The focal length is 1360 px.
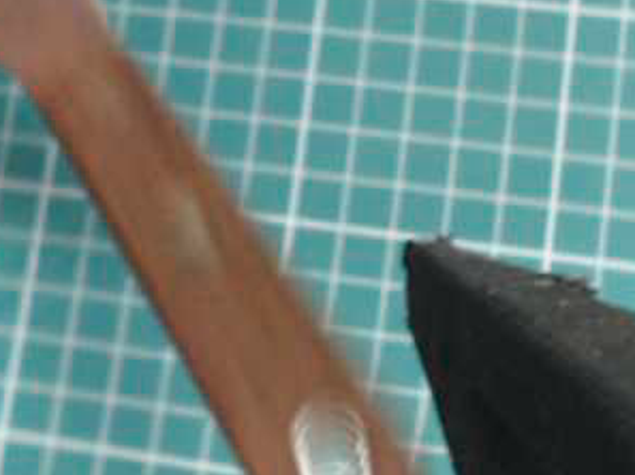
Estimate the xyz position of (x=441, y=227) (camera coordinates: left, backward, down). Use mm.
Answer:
(-24, -268, -2)

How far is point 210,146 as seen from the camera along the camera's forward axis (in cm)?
27.0

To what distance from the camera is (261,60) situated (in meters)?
0.273

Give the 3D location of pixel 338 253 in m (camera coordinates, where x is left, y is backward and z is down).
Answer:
(-0.004, -0.267, 0.003)

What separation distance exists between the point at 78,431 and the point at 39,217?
0.043 m

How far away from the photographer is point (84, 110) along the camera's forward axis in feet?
0.880

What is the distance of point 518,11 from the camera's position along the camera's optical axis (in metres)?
0.274

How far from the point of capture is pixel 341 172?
0.884 ft

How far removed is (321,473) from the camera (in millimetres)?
255

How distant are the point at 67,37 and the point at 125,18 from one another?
1.3 centimetres

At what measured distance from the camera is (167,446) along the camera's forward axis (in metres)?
0.262

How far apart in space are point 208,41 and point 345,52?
0.090 feet

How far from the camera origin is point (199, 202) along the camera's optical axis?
265mm

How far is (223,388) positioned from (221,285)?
0.064 feet

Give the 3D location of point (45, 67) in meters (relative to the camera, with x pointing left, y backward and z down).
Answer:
(0.055, -0.270, -0.034)

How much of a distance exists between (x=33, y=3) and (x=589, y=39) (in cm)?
11.1

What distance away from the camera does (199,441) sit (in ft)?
0.862
